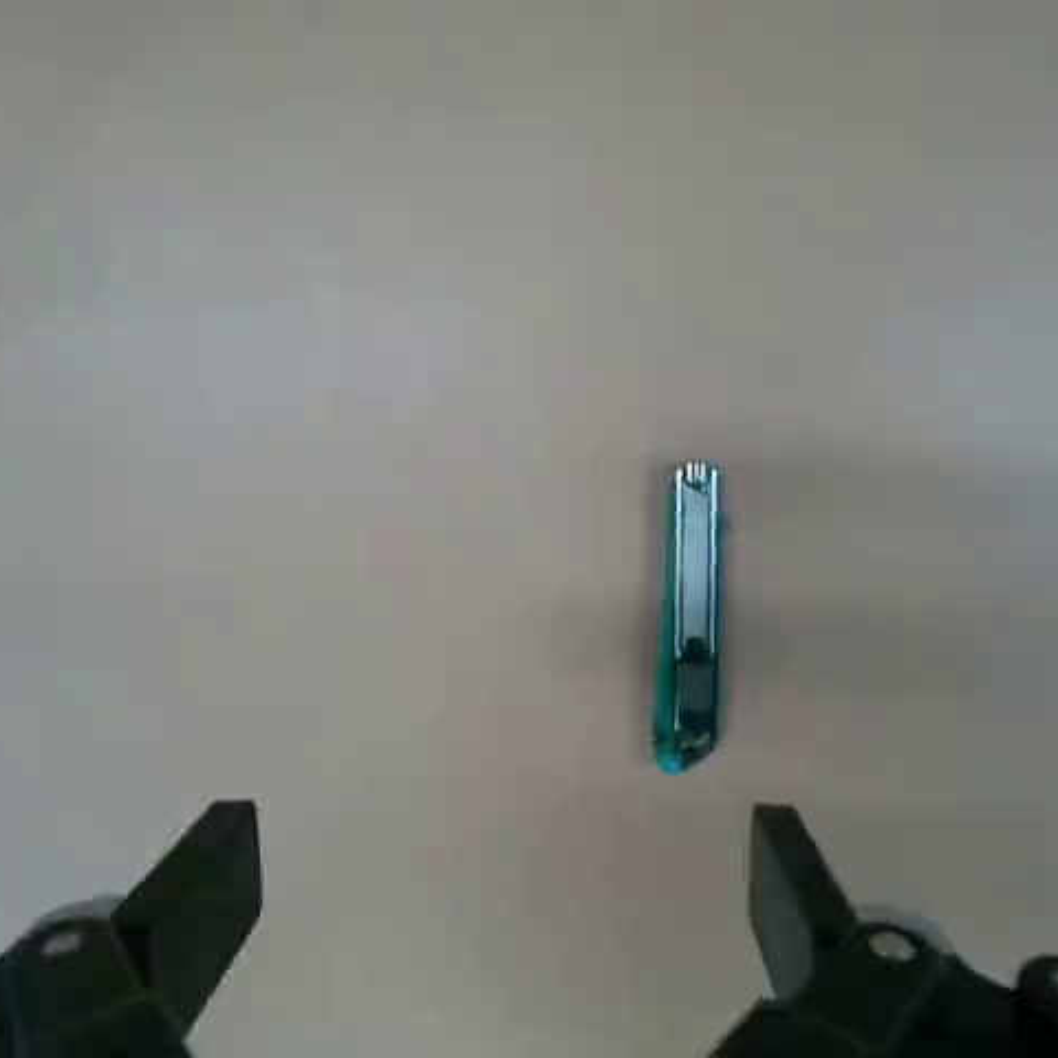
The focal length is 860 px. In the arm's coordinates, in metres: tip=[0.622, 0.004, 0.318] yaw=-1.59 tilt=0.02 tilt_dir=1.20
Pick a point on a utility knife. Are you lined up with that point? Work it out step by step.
Utility knife: pixel (695, 620)
Going straight down, the gripper lands at: (558, 563)
Error right in the image ≈ 0.073 m
Error up in the image ≈ -0.029 m
Image right, in the arm's axes = (cos(yaw), sin(yaw)) = (cos(-1.59), sin(-1.59)) = (-0.019, -1.000)
Image up, in the arm's axes = (-sin(yaw), cos(yaw)) = (1.000, -0.019)
Move = error right × image right + error up × image up = 0.073 × (-0.019, -1.000) + (-0.029) × (1.000, -0.019) = (-0.030, -0.072) m
Target = tip + move = (0.622, 0.004) + (-0.030, -0.072) = (0.592, -0.068) m
Length of the move = √((-0.030)² + (-0.072)²) = 0.078 m
Lined up (within 0.02 m)? 0.078 ≥ 0.02, so no
